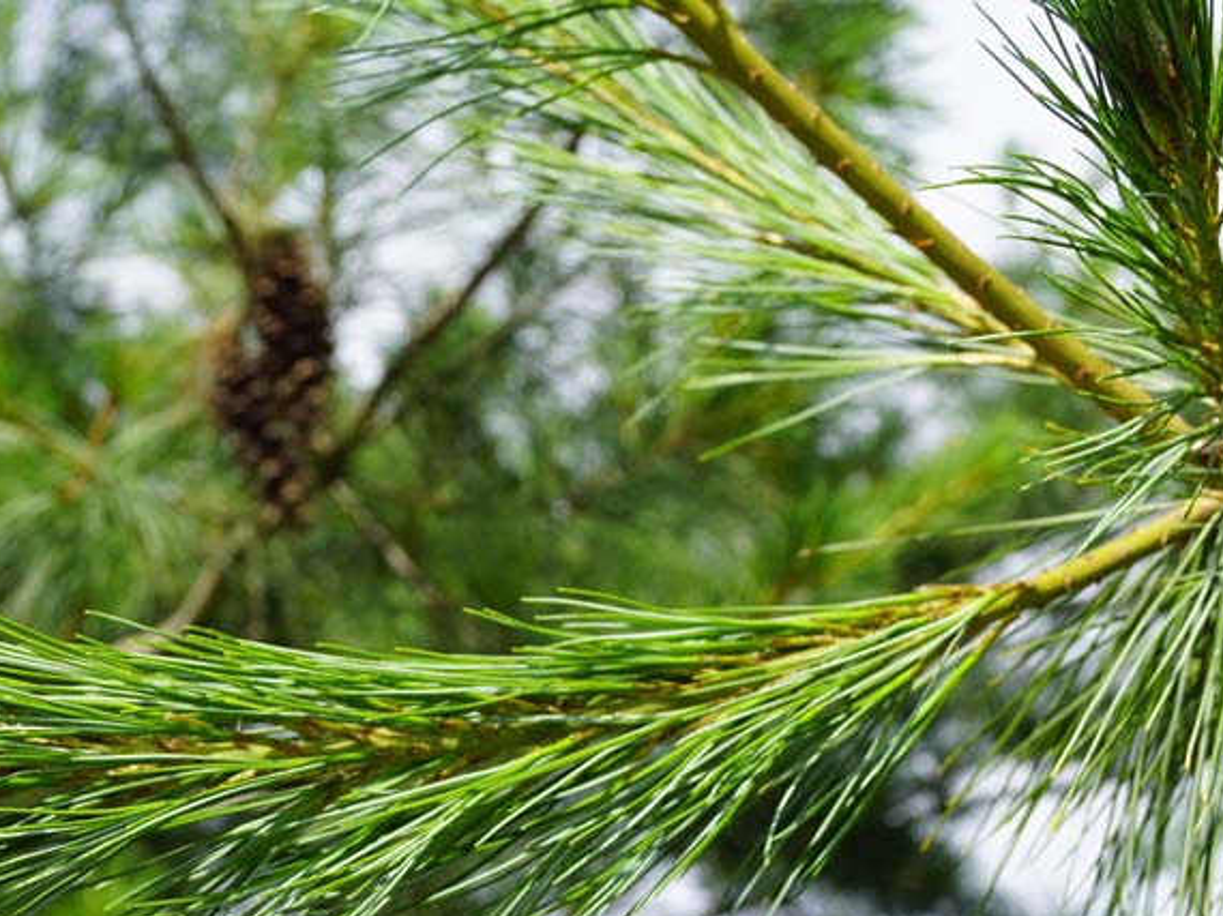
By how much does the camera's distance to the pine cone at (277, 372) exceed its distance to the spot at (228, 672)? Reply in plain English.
About 58.2 centimetres.
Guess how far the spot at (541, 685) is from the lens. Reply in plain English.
I'd estimate 67.3 centimetres.
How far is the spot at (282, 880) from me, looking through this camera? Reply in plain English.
67.2 centimetres.
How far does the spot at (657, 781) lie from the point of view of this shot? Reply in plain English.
It's roughly 67.7 centimetres from the lens.
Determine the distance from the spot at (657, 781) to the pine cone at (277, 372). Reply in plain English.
It's about 59.8 centimetres.
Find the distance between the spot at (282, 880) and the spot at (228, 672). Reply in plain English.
Estimated: 4.4 centimetres.
